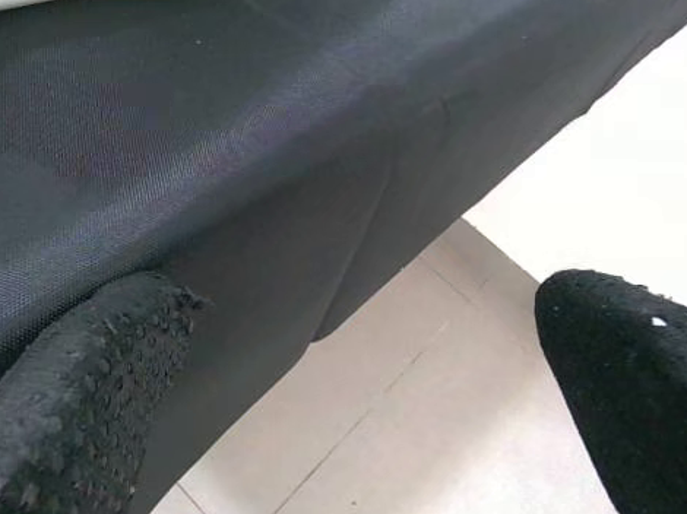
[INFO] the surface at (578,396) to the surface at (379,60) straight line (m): 0.109
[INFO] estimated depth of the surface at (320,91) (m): 0.149
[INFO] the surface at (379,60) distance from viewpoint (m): 0.165
